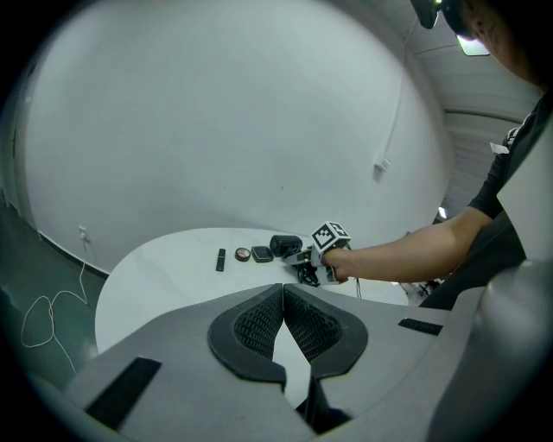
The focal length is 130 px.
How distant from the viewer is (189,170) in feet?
1.45

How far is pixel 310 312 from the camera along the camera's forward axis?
0.237ft

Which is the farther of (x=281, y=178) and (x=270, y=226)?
(x=270, y=226)

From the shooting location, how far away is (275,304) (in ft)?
0.29

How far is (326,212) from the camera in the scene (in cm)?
70.3

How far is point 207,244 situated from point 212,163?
0.31 m

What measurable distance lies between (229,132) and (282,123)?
211 millimetres

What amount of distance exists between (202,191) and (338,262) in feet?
1.82

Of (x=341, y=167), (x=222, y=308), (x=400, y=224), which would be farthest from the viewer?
(x=400, y=224)

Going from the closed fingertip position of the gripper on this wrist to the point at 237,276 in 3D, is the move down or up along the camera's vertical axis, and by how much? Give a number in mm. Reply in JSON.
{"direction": "down", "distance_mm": 100}

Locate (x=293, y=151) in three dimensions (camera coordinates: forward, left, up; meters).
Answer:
(0.517, -0.063, 0.297)

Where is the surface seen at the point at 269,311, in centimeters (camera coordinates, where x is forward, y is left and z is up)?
(8.2, 0.7, -6.4)

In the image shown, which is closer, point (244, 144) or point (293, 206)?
point (244, 144)

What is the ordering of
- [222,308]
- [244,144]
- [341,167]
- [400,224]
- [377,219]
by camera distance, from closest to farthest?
[222,308], [244,144], [341,167], [377,219], [400,224]

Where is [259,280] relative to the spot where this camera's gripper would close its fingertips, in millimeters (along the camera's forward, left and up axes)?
(241, 62, -116)

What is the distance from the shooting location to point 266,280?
14.08 inches

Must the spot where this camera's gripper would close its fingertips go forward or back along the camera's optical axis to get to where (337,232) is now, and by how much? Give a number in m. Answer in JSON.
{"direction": "forward", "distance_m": 0.205}

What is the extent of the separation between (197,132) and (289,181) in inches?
16.99

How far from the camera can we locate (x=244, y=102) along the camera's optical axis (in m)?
0.38

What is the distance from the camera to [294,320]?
0.09 metres

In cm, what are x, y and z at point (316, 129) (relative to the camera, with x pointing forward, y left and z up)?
(49.3, -16.7, 40.1)

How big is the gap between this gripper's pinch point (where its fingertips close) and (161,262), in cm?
35.5

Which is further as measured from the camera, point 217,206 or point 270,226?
point 270,226

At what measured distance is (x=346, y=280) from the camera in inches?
12.08

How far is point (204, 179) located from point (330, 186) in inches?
23.27

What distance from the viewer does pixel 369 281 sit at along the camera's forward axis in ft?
1.69

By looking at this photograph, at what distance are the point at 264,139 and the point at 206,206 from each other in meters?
0.37
